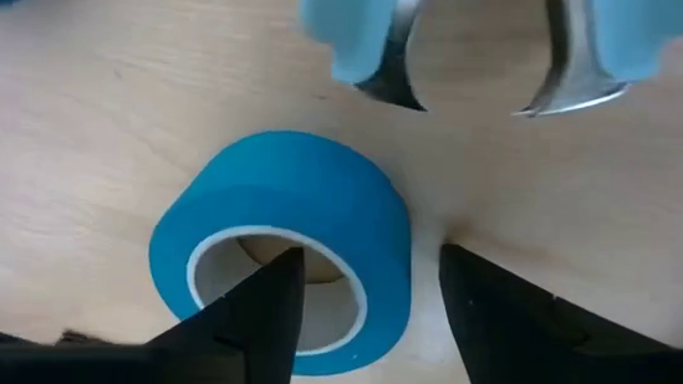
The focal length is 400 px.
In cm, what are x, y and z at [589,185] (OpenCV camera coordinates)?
(5.8, -0.1, 9.5)

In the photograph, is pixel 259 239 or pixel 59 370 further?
pixel 259 239

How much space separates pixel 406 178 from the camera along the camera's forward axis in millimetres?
104

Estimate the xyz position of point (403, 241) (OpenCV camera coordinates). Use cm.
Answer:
(1.5, 1.2, 9.8)

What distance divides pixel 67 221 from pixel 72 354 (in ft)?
0.41

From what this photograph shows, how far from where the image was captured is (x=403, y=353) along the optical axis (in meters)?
0.14

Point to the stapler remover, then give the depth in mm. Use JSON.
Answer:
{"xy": [350, 22], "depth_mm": 59}

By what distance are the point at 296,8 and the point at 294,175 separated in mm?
36

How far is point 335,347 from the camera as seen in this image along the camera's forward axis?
4.04 inches

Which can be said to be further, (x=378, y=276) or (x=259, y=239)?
(x=259, y=239)

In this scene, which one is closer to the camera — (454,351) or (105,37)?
(105,37)

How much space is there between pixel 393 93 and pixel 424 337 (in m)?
0.10

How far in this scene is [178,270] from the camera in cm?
9.5

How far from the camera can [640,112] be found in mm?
84

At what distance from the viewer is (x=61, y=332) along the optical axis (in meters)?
0.18

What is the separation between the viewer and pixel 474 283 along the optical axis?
0.09 m

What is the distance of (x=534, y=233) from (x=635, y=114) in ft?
0.12

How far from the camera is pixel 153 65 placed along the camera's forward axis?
3.88 inches
